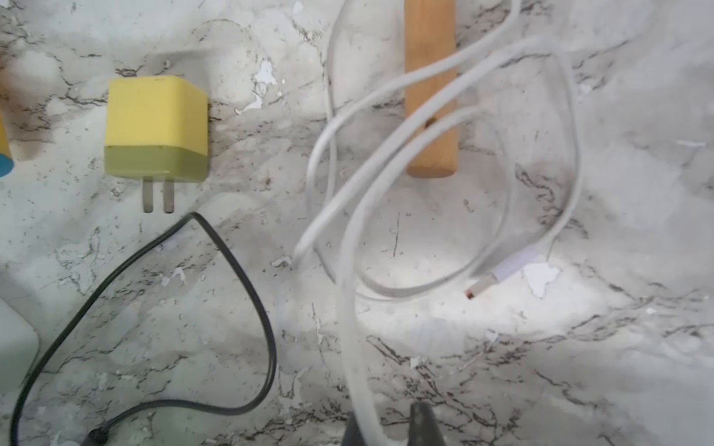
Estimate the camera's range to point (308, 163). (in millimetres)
181 millimetres
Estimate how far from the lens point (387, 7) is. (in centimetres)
17.1 centimetres
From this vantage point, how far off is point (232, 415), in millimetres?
177 millimetres
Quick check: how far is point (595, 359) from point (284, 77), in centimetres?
19.8 centimetres
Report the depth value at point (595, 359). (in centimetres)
14.7 centimetres
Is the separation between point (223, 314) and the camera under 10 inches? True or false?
True
